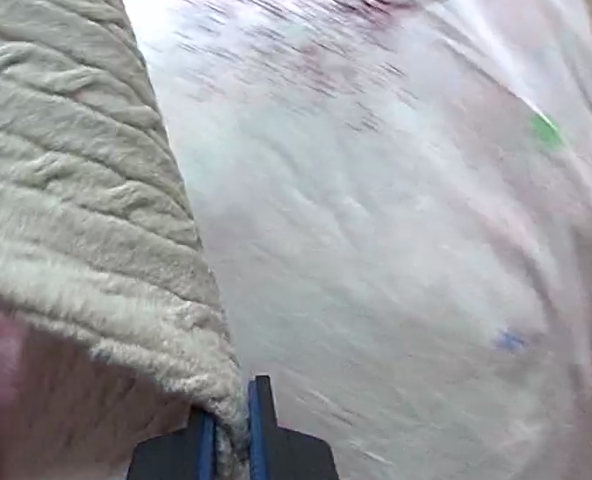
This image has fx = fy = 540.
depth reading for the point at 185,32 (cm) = 24
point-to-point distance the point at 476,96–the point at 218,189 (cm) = 14
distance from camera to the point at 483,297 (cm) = 27
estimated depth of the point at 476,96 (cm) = 26
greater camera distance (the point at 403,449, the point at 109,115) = point at 403,449
